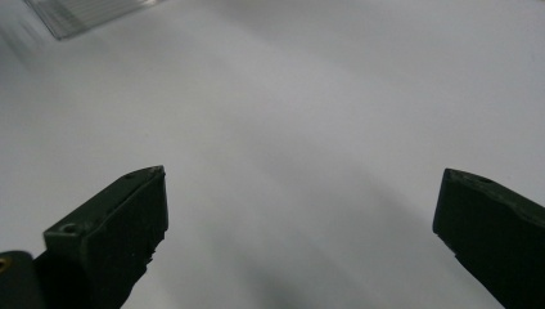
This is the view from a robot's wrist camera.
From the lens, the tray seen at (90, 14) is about 297 mm away.
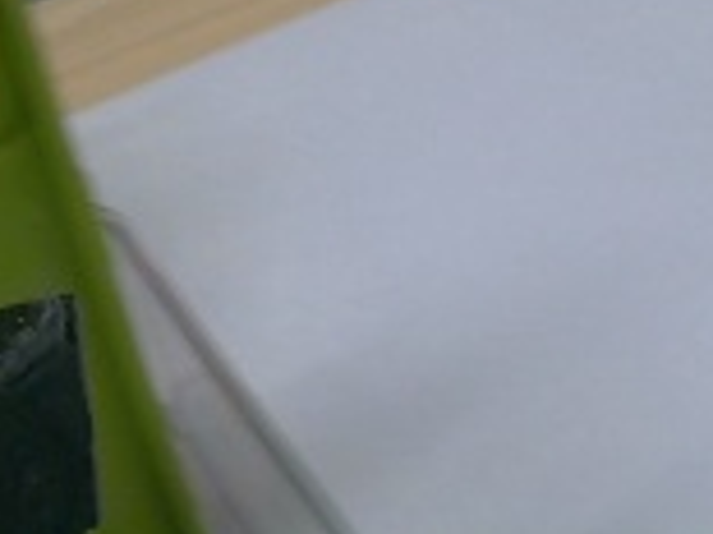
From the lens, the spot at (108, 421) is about 209 mm away.
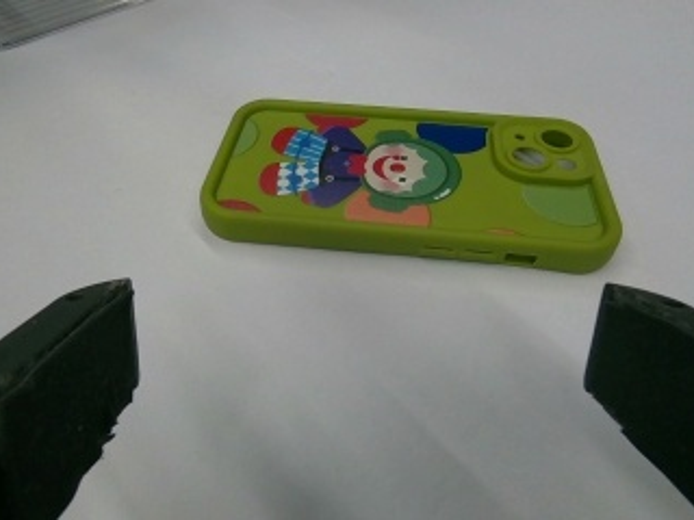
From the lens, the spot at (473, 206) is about 175 mm away.
